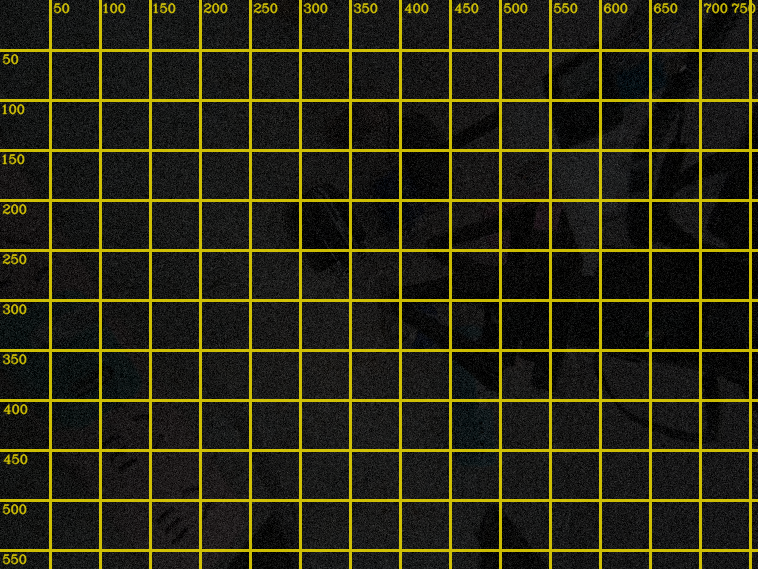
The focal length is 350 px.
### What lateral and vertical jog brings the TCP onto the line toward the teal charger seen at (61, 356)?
Shift 0.109 meters to the left and 0.024 meters up.

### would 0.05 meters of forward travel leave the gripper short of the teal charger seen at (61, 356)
No

